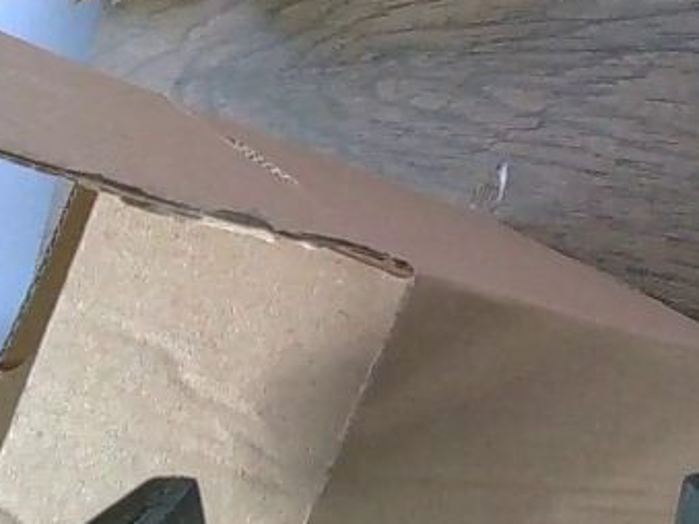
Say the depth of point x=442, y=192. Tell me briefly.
About 27.0 centimeters.
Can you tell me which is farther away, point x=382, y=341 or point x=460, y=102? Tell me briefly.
Point x=460, y=102, it's more distant.
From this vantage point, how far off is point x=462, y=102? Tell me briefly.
27.0 centimeters or so.
